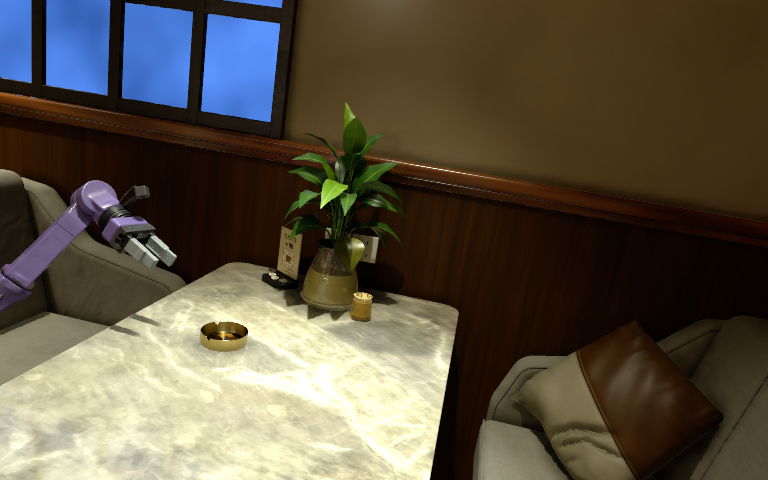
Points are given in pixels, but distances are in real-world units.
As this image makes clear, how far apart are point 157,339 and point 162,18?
1.08 metres

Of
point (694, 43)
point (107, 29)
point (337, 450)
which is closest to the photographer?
point (337, 450)

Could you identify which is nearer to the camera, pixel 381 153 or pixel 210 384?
pixel 210 384

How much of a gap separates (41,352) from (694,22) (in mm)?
2057

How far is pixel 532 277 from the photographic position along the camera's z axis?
168.6 cm

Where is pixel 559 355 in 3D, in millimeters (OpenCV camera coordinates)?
(546, 359, 1721)

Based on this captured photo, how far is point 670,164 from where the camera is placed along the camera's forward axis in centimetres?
156.6

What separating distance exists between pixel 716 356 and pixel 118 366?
1.43 m

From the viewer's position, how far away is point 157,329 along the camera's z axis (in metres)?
1.26

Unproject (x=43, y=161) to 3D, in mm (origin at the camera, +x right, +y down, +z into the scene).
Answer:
(-1184, -273, 1924)

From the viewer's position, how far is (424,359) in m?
1.32

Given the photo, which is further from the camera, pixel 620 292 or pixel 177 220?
pixel 177 220

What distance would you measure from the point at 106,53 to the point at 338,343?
49.79 inches

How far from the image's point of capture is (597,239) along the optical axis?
162.7 cm

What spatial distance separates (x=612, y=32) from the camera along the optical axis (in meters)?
1.52

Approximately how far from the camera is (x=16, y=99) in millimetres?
1865

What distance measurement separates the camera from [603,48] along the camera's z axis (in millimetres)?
1537

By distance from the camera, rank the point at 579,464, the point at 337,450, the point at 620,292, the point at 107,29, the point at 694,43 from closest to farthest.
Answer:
1. the point at 337,450
2. the point at 579,464
3. the point at 694,43
4. the point at 620,292
5. the point at 107,29

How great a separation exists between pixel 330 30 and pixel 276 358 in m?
1.00

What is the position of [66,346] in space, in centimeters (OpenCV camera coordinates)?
(-96.4, 32.4, 168.1)

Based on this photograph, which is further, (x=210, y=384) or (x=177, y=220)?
(x=177, y=220)

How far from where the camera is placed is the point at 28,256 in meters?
1.15

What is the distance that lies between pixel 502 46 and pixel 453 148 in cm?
31.8
